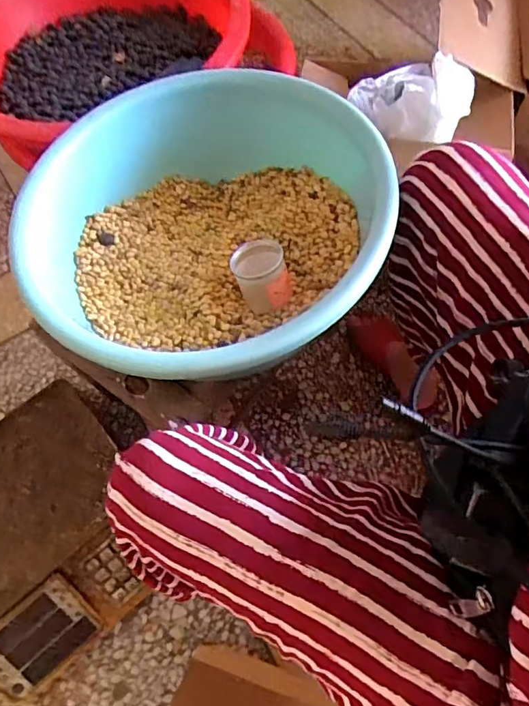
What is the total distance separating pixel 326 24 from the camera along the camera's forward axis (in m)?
1.50

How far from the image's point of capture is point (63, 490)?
2.390 ft

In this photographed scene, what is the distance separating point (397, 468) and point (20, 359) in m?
0.73

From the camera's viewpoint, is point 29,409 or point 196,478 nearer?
point 196,478

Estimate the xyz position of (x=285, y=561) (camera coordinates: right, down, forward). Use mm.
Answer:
(14, 141, 325)

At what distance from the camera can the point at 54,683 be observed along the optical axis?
0.71 metres

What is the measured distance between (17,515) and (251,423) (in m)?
0.39

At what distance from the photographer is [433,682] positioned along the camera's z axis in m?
0.31

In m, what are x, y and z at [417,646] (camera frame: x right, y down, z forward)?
(0.100, 0.192, 0.315)

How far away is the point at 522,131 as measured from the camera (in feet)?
2.96

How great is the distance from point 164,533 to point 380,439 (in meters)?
0.58

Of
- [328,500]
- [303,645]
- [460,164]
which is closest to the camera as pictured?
[303,645]

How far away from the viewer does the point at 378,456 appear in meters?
0.83

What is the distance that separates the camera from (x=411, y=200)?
1.588 feet

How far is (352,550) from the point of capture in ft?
1.12

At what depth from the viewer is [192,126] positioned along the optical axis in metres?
0.64

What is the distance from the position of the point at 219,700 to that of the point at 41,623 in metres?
0.29

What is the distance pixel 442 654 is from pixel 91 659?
614 millimetres

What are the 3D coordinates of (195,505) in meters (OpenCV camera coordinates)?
(-0.048, 0.105, 0.331)

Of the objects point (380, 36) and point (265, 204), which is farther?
point (380, 36)

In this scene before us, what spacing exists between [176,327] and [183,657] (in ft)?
1.71

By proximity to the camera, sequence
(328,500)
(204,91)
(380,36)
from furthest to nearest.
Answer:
(380,36), (204,91), (328,500)
